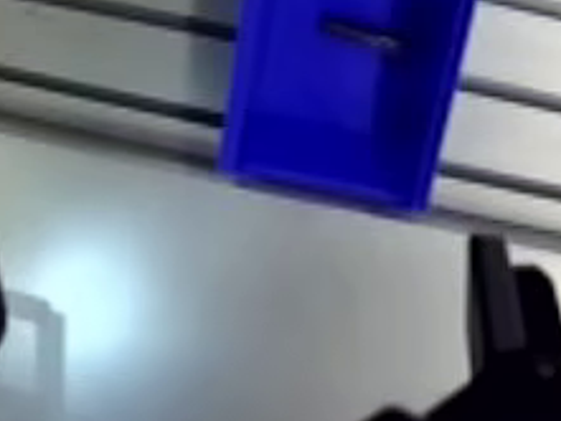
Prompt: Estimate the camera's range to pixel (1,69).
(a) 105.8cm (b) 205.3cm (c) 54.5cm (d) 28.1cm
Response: c

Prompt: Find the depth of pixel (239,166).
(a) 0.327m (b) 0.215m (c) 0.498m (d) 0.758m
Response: c

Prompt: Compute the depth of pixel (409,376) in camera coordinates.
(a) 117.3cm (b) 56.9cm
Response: b

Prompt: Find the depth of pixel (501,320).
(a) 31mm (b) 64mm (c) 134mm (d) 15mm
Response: c

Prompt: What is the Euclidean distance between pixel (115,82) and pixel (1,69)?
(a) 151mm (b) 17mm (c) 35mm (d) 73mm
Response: d

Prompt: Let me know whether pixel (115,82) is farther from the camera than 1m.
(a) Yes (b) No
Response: b

